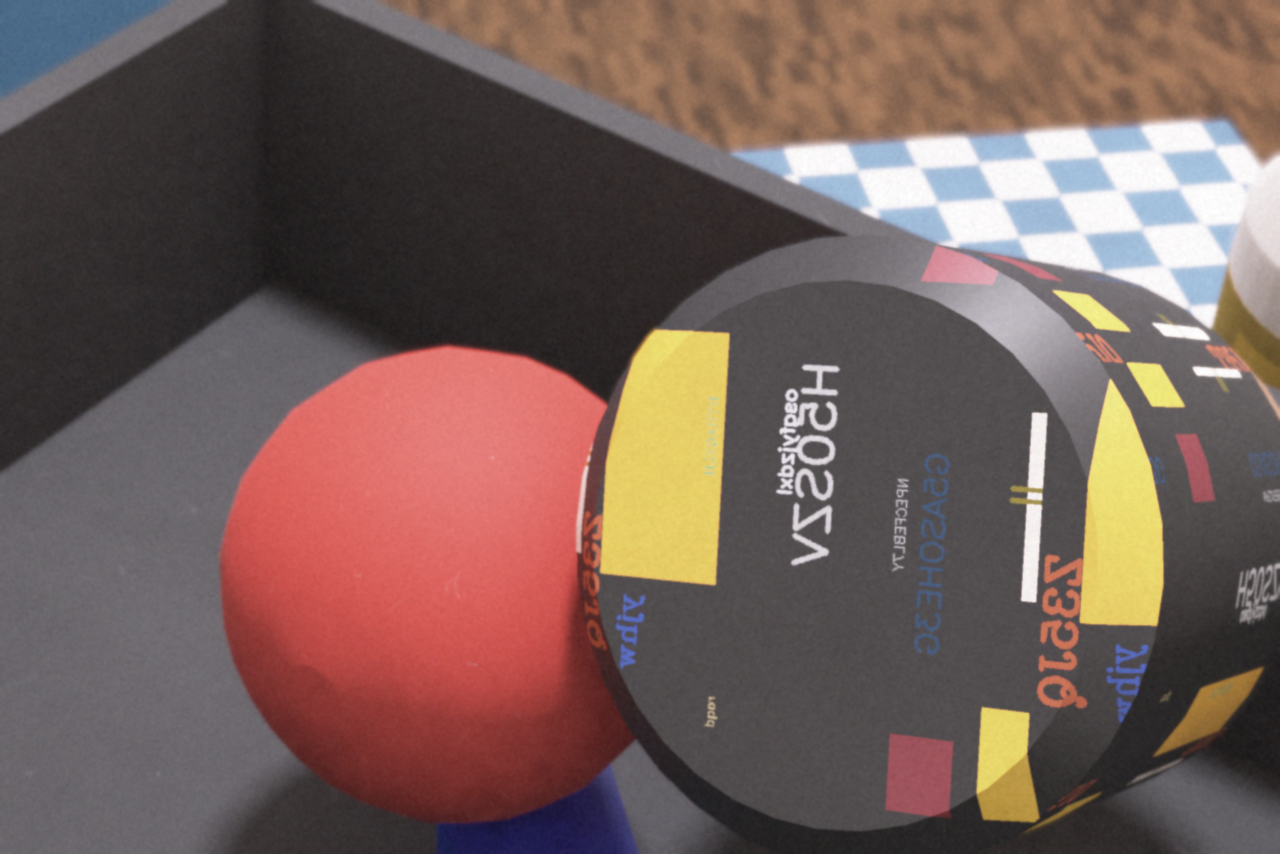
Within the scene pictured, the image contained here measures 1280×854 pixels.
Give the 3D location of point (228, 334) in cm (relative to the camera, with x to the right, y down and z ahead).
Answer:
(-8.4, -1.9, 51.3)

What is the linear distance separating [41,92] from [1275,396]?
0.724 ft

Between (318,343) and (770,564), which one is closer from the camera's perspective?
(770,564)

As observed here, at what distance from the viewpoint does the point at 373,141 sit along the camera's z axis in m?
0.488

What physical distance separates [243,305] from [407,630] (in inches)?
7.71

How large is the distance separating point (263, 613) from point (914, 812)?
0.100 metres

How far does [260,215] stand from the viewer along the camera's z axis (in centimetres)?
51.4

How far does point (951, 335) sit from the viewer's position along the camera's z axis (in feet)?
0.993

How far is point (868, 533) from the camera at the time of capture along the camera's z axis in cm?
30.8

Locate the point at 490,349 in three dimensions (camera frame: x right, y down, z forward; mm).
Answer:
(-30, -15, 500)

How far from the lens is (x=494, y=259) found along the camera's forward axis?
48.5 centimetres

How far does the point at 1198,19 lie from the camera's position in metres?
2.357

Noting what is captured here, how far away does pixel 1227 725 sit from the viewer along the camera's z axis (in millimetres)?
361

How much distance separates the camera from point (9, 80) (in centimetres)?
170.8

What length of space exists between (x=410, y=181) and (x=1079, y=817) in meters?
0.176

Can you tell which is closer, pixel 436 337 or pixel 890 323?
pixel 890 323

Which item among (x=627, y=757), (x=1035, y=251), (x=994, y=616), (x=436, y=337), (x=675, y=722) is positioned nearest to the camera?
(x=994, y=616)

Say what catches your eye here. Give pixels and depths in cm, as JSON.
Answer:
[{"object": "jar", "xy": [927, 544], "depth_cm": 30.4}]
